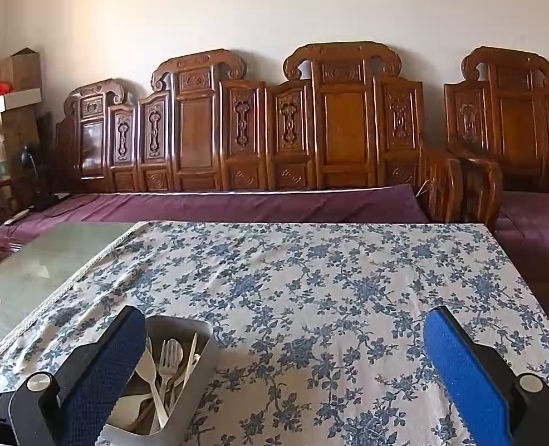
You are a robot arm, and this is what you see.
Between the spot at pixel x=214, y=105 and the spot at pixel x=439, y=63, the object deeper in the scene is the spot at pixel x=214, y=105.
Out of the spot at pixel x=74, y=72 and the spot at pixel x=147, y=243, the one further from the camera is the spot at pixel x=74, y=72.
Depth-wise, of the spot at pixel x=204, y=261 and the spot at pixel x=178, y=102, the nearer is the spot at pixel x=204, y=261.
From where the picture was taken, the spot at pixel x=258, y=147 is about 1.53 m away.
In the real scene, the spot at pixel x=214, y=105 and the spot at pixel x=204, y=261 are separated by 1.03 m, point to point.
